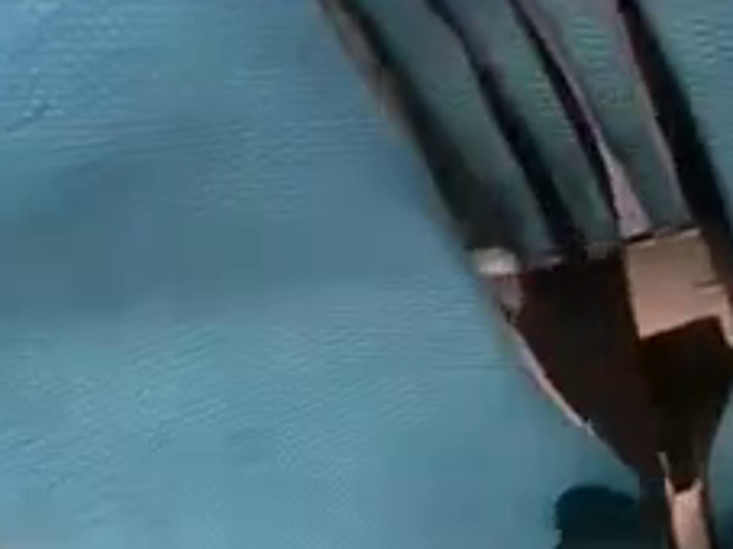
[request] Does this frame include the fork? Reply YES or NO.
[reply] YES
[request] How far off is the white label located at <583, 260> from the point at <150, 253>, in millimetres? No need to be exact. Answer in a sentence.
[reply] The camera can't see the white label from here.
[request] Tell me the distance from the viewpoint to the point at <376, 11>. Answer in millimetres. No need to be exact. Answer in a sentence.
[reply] The point at <376, 11> lies at roughly 85 millimetres from the camera.
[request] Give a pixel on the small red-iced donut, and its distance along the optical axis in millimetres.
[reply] I don't see a small red-iced donut.
